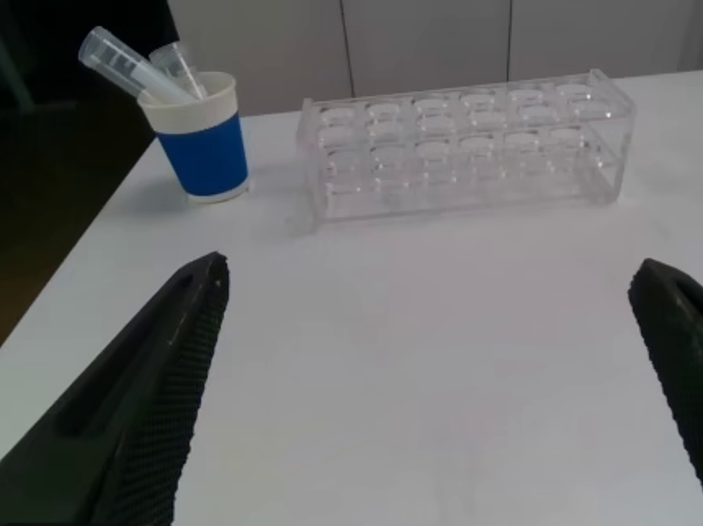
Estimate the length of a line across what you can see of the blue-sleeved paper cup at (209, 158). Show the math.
True span ≈ 8.6 cm
Opposite edges: (191, 103), (223, 199)
Span in pixels = √((223 - 191)² + (199 - 103)²) = 101 px
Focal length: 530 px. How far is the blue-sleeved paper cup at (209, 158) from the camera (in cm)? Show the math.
Distance from the camera = focal length × true span / span in pixels = 530 × 8.6 / 101 = 45.1 cm
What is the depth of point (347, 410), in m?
0.281
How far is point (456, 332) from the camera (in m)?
0.317
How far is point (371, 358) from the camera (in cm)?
30.8
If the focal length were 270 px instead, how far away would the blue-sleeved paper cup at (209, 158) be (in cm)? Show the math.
Distance from the camera = focal length × true span / span in pixels = 270 × 8.6 / 101 = 23.0 cm
